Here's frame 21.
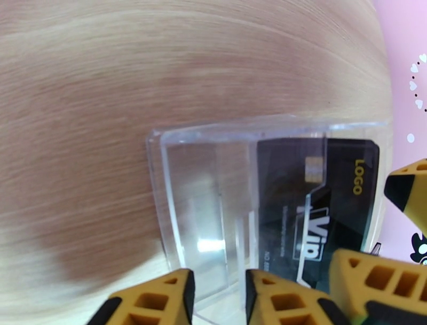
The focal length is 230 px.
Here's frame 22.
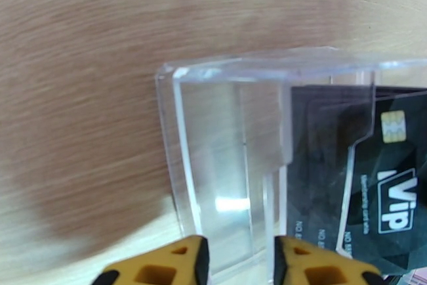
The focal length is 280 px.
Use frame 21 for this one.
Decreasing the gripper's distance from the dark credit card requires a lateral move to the right.
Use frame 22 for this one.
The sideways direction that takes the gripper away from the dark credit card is left.
